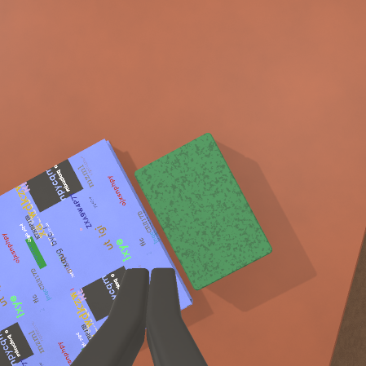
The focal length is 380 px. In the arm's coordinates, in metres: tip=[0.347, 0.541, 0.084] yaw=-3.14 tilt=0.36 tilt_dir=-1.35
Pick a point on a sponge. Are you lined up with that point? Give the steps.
Sponge: at (203, 211)
Going straight down, the gripper lands at: (184, 227)
Error right in the picture ~ 0.015 m
Error up in the picture ~ 0.013 m
Picture right, in the arm's axes = (cos(yaw), sin(yaw)) = (cos(-3.14), sin(-3.14)) = (-1.000, -0.002)
Picture up, in the arm's axes = (-sin(yaw), cos(yaw)) = (0.002, -1.000)
Move = error right * picture right + error up * picture up = 0.015 * (-1.000, -0.002) + 0.013 * (0.002, -1.000) = (-0.015, -0.013) m
Goal = tip + move = (0.347, 0.541) + (-0.015, -0.013) = (0.332, 0.528) m
Distance to move = sqrt((-0.015)**2 + (-0.013)**2) = 0.01985 m
Lined up (within 0.02 m)? 0.01985 < 0.02, so yes
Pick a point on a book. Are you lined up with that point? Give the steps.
Book: at (37, 271)
Going straight down, the gripper lands at: (184, 227)
Error right in the picture ~ -0.124 m
Error up in the picture ~ -0.037 m
Picture right, in the arm's axes = (cos(yaw), sin(yaw)) = (cos(-3.14), sin(-3.14)) = (-1.000, -0.002)
Picture up, in the arm's axes = (-sin(yaw), cos(yaw)) = (0.002, -1.000)
Move = error right * picture right + error up * picture up = -0.124 * (-1.000, -0.002) + (-0.037) * (0.002, -1.000) = (0.124, 0.037) m
Goal = tip + move = (0.347, 0.541) + (0.124, 0.037) = (0.471, 0.578) m
Distance to move = sqrt(0.124**2 + 0.037**2) = 0.129 m
Lined up (within 0.02 m)? 0.129 >= 0.02, so no
